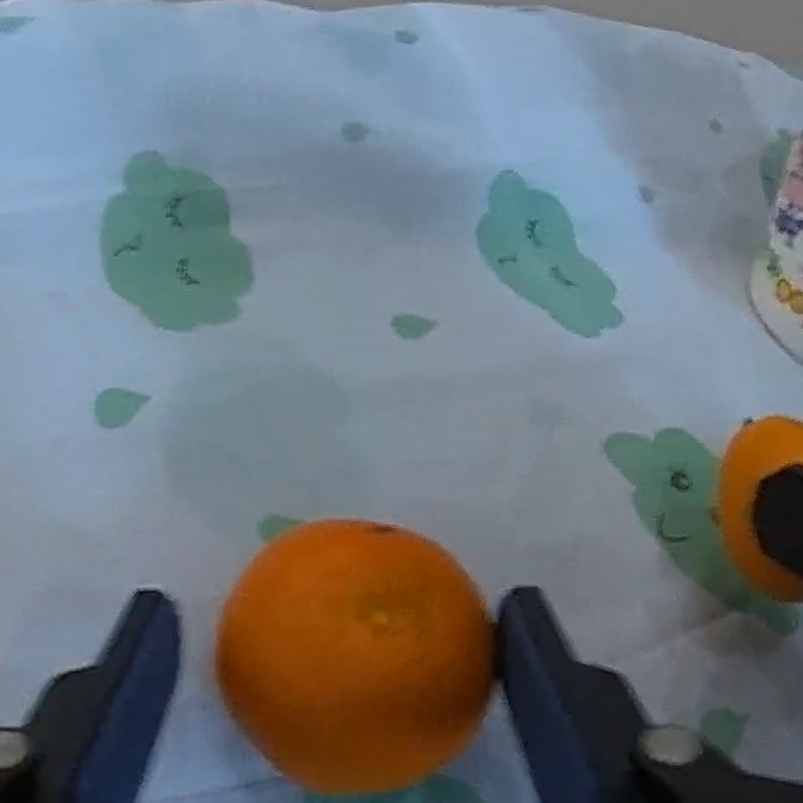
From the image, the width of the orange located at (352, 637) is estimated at 1.6 in.
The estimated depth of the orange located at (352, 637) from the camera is 4.0 in.
